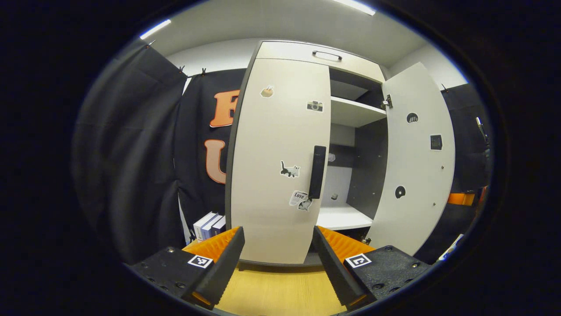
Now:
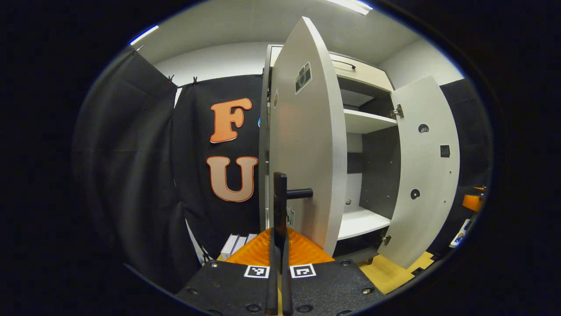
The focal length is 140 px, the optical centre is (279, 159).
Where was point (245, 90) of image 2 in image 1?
hidden
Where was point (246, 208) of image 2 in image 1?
hidden
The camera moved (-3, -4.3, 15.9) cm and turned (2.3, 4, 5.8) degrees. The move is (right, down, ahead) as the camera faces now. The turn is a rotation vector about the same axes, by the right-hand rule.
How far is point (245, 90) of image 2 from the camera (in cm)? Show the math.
In image 1: hidden, so can't triangulate
Depth by eye ~ 47.1 cm
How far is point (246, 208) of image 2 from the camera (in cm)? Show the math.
In image 1: hidden, so can't triangulate
Depth by eye ~ 46.4 cm
